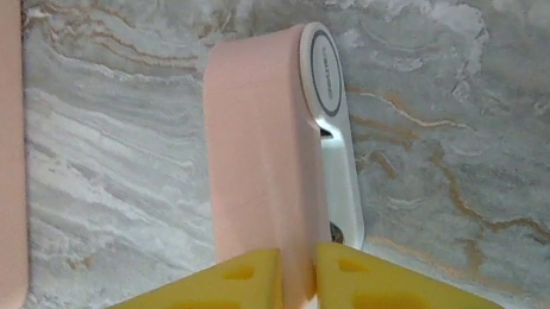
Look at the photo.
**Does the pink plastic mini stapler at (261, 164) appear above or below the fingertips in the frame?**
Above

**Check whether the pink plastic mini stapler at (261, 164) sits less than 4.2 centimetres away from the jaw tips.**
Yes

